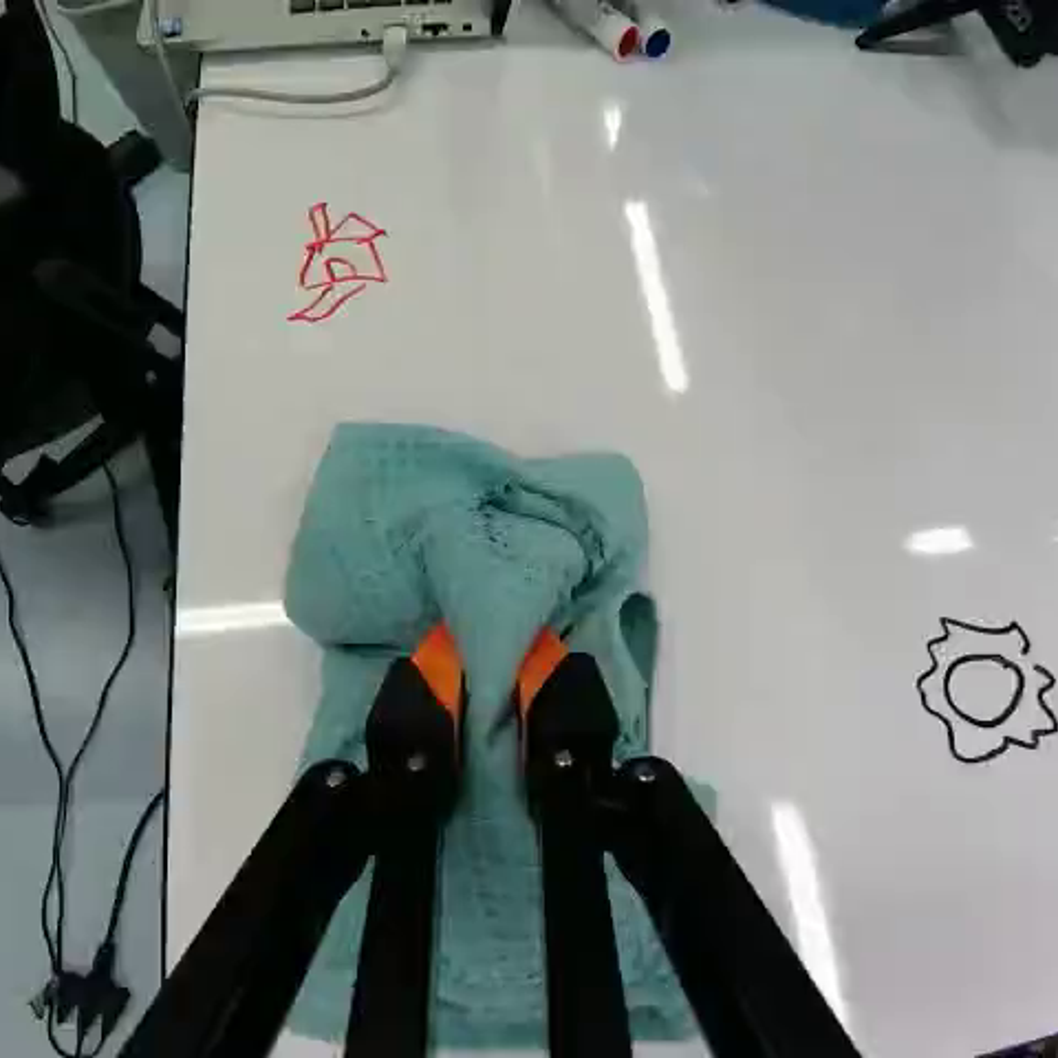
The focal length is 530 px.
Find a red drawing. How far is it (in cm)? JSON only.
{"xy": [342, 265], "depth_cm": 27.3}
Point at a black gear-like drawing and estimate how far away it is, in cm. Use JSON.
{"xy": [984, 691], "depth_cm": 21.7}
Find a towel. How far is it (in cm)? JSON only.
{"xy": [472, 543], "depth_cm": 18.4}
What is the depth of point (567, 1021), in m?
0.079
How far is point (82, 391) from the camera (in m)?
0.620
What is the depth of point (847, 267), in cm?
27.9
